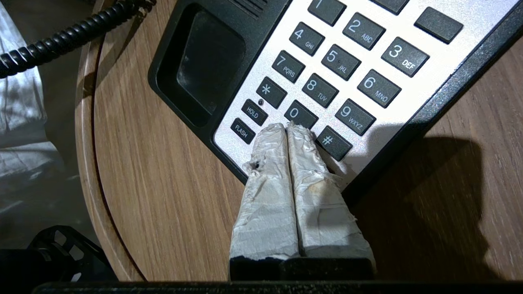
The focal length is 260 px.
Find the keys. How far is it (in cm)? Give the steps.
Position in the image: (327, 82)
Edge pixels: (307, 81), (332, 99)
Apparent size = √((332 - 307)² + (99 - 81)²) = 31 px
True size ≈ 1.6 cm
Distance from the camera = focal length · true size / apparent size = 260 · 1.6 / 31 = 13.4 cm
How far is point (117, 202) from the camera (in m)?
0.242
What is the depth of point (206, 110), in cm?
18.0
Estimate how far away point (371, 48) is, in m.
0.115
